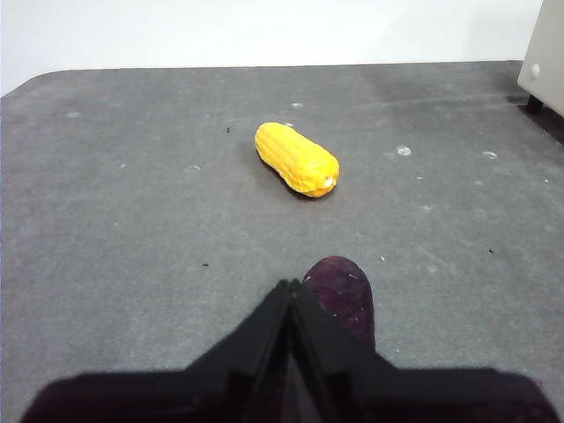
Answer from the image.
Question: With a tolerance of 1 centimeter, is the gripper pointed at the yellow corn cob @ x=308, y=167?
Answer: Nope.

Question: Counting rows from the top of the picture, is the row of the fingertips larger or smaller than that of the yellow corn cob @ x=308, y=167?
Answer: Larger.

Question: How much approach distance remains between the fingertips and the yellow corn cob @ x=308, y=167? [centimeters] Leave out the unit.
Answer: 23.9

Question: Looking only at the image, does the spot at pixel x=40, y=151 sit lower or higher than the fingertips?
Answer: Higher.

